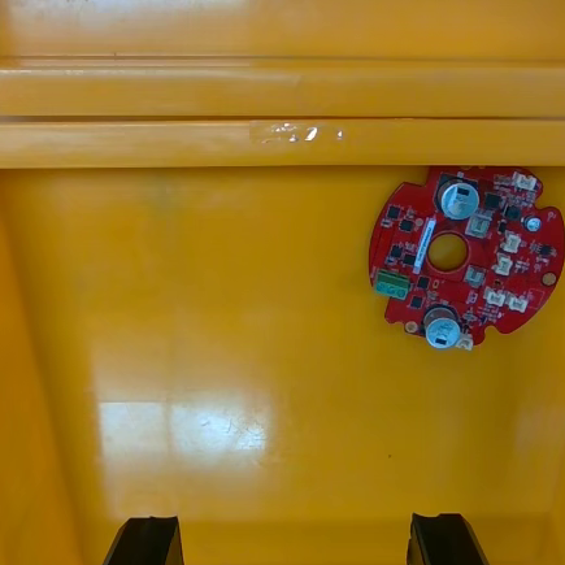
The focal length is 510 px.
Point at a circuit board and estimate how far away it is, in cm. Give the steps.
Position in the image: (465, 256)
Opposite edges: (369, 258), (564, 258)
Size in the image = 564 - 369 = 195 px
Actual size ≈ 9.2 cm
Distance from the camera = focal length * actual size / size in the image = 510 * 9.2 / 195 = 24.1 cm
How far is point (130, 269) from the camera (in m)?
0.256
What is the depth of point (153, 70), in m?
0.164
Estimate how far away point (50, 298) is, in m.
0.262
